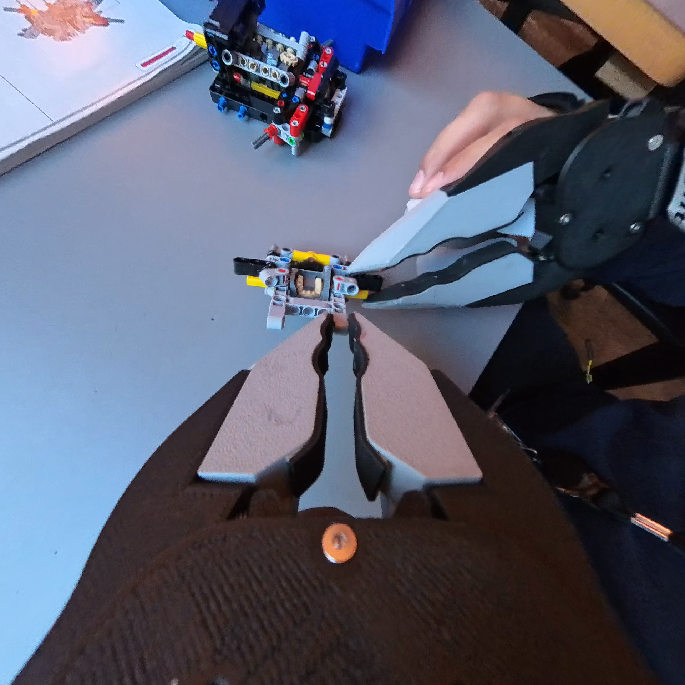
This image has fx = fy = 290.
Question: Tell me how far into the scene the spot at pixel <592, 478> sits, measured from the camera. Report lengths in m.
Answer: Depth: 0.195 m.

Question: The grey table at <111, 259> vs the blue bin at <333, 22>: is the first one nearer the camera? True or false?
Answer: True

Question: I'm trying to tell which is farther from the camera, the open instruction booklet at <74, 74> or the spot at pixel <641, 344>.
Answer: The spot at pixel <641, 344> is the more distant one.

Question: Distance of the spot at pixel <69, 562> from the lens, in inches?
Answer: Roughly 5.7 in.

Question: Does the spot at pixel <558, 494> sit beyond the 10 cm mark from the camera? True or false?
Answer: True

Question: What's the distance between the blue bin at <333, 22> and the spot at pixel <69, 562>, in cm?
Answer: Straight line: 40.3 cm.

